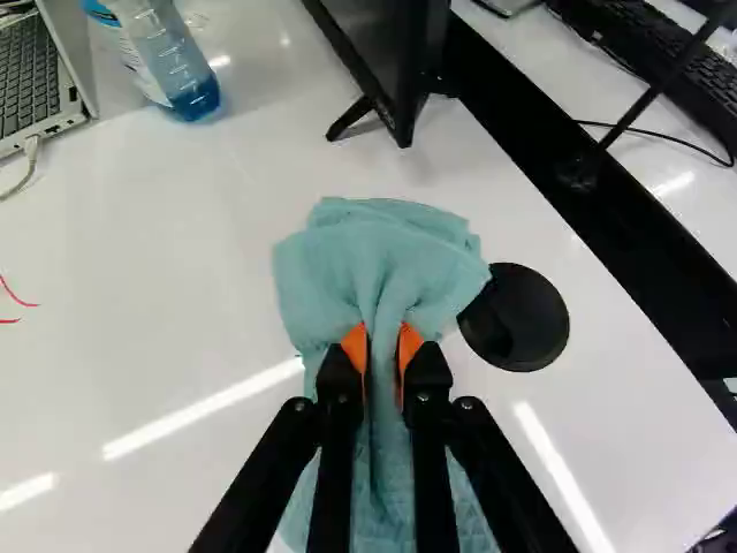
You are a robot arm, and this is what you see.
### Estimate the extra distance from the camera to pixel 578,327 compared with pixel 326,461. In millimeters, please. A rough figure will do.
~118 mm

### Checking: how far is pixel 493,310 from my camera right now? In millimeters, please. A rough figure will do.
~222 mm

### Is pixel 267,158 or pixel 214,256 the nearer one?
pixel 214,256

